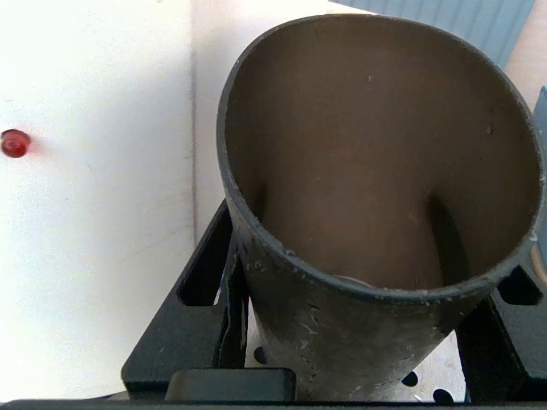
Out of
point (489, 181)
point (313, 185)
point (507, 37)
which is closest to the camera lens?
point (489, 181)

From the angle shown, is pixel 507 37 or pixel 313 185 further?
pixel 507 37

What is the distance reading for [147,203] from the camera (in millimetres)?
140

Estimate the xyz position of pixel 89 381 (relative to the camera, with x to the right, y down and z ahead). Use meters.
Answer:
(-0.088, 0.085, 0.187)

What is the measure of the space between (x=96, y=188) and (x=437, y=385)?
165 millimetres

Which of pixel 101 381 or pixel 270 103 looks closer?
pixel 270 103

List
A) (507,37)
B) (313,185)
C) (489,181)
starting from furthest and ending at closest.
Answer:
(507,37)
(313,185)
(489,181)

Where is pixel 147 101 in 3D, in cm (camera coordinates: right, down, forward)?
(-3.9, -3.2, 12.1)

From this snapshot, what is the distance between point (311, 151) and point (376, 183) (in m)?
0.03

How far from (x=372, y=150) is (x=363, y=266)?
6.4 centimetres

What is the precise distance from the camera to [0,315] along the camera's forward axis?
0.525ft

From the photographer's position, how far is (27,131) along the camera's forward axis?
0.12 m

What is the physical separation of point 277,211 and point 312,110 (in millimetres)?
45

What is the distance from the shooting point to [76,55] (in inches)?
4.23

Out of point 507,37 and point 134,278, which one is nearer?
point 134,278

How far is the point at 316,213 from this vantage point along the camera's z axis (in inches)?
6.46

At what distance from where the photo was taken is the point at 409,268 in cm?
15.1

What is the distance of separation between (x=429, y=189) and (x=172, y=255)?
0.10 meters

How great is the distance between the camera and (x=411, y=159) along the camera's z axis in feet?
0.44

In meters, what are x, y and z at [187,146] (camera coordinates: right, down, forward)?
(-0.029, -0.020, 0.134)

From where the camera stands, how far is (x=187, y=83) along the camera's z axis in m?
0.12

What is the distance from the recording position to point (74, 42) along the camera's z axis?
106 millimetres

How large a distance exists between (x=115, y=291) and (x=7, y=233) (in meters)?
0.04
